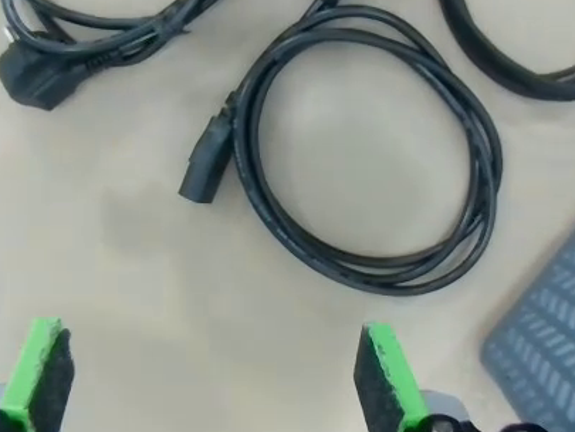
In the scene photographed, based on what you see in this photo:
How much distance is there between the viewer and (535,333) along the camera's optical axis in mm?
271

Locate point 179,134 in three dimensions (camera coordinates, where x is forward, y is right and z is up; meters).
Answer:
(0.277, -0.059, 0.044)

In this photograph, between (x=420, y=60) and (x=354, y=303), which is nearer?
(x=420, y=60)

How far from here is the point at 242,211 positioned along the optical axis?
287 mm

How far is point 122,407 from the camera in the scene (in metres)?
0.307

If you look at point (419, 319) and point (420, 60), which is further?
point (419, 319)

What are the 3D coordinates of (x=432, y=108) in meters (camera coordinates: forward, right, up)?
(0.282, 0.082, 0.060)

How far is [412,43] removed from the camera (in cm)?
27.2

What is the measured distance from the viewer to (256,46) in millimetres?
270

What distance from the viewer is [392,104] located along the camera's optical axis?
0.280 m

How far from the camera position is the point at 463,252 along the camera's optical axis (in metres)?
0.298

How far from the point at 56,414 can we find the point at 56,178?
0.198m

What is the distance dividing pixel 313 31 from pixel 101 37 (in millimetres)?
117

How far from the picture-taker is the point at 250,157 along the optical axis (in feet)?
0.865

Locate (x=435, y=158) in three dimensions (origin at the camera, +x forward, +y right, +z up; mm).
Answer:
(287, 84, 33)

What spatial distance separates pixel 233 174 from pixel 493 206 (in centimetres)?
14.8

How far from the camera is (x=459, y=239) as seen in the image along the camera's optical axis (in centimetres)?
28.8

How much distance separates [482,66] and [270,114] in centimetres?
12.5

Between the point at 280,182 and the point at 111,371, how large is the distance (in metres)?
0.158

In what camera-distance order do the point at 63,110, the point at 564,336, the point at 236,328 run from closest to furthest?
the point at 564,336 → the point at 63,110 → the point at 236,328

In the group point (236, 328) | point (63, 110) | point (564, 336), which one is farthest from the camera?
point (236, 328)

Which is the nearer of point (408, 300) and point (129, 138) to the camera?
point (129, 138)
